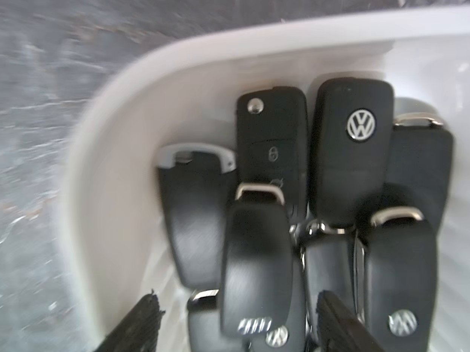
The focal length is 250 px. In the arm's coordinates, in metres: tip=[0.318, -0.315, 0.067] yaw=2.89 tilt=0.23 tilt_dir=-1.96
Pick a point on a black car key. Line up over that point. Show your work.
Black car key: pixel (254, 264)
Where the gripper would land: (236, 283)
Error right in the picture ≈ 0.007 m
Error up in the picture ≈ 0.008 m
Picture right, in the arm's axes = (cos(yaw), sin(yaw)) = (cos(2.89), sin(2.89)) = (-0.969, 0.249)
Picture up, in the arm's axes = (-sin(yaw), cos(yaw)) = (-0.249, -0.969)
Move = error right * picture right + error up * picture up = 0.007 * (-0.969, 0.249) + 0.008 * (-0.249, -0.969) = (-0.009, -0.006) m
Target = tip + move = (0.318, -0.315) + (-0.009, -0.006) = (0.309, -0.321) m
Length of the move = sqrt((-0.009)^2 + (-0.006)^2) = 0.011 m
Lined up to begin with (within 0.02 m)? 0.011 < 0.02, so yes
